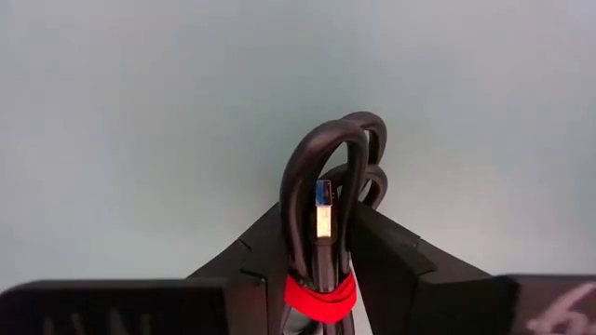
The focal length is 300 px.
dist pixel (101, 109) to pixel (373, 84) (inches): 4.3
pixel (101, 109) camera depth (inches): 4.8
distance camera to pixel (575, 101) (inches): 4.4
pixel (125, 21) z-depth (inches): 4.3
pixel (328, 297) z distance from camera (inches): 3.9
